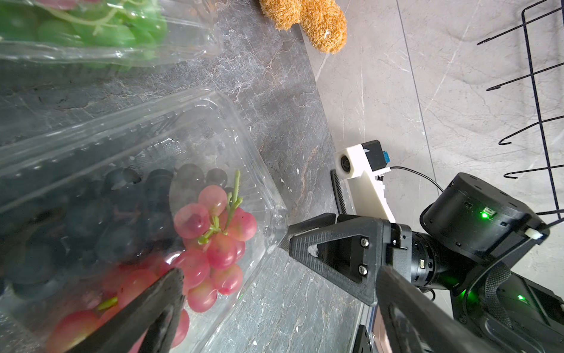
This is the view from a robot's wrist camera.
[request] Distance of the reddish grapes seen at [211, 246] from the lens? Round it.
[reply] 14 centimetres
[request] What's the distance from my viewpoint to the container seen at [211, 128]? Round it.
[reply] 21 centimetres
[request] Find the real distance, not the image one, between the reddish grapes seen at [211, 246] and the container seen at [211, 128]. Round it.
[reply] 12 centimetres
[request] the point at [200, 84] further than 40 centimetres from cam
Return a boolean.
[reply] false
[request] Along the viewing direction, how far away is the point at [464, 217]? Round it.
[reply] 18 centimetres
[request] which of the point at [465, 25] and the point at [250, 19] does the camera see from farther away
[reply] the point at [465, 25]
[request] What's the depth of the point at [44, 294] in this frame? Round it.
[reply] 11 centimetres
